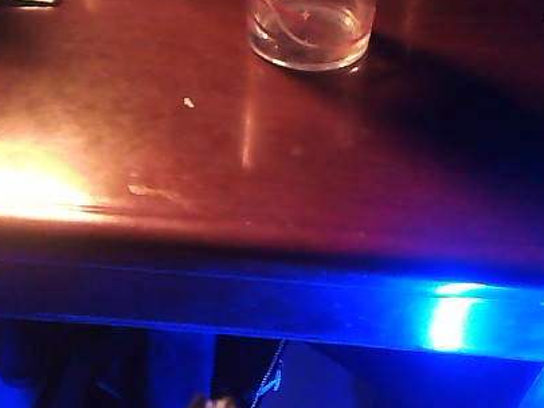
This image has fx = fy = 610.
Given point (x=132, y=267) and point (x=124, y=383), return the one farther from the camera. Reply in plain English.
point (x=124, y=383)

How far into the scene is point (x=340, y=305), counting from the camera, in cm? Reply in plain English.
I'd estimate 26.3 cm.

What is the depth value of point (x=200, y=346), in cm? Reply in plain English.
Its depth is about 73.0 cm.

